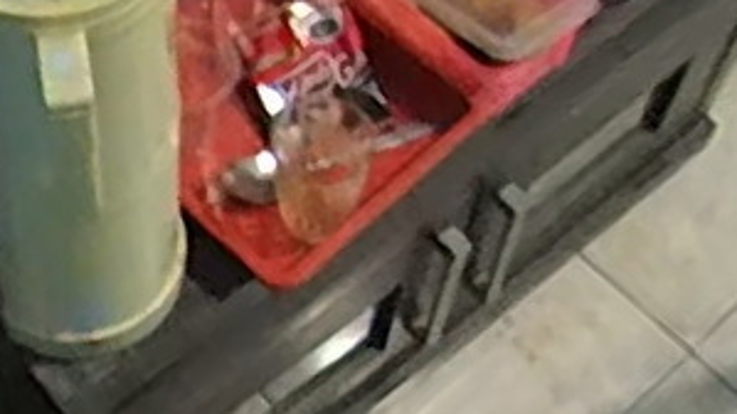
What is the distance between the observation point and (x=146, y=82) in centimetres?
76.3

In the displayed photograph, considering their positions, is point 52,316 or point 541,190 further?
point 541,190

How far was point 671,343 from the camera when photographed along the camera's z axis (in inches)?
67.06

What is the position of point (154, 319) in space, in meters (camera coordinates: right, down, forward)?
(-0.138, 0.073, 0.909)

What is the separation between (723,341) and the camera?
1.730m

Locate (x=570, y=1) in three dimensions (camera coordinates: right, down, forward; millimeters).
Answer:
(143, -147, 1024)

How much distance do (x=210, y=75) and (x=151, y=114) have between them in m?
0.207

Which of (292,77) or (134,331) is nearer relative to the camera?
(134,331)

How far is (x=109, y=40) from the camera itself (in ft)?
2.282

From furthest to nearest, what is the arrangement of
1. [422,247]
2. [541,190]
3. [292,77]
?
[541,190]
[422,247]
[292,77]

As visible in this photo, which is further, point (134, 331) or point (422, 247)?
point (422, 247)

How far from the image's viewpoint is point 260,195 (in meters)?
0.980

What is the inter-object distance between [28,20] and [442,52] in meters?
0.432

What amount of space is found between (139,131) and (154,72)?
1.67 inches

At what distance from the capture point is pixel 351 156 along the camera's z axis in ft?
3.188

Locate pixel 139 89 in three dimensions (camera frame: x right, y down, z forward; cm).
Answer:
(-12.5, -6.4, 76.2)

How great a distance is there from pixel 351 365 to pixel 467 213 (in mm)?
247

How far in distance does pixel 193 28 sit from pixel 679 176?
868 mm

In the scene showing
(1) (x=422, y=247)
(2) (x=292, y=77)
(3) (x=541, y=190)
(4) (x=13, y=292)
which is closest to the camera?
(4) (x=13, y=292)

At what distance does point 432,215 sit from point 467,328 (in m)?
0.285

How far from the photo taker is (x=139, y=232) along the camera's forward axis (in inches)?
33.73

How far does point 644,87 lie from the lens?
151.9 centimetres

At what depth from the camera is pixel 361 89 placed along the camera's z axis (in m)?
1.015
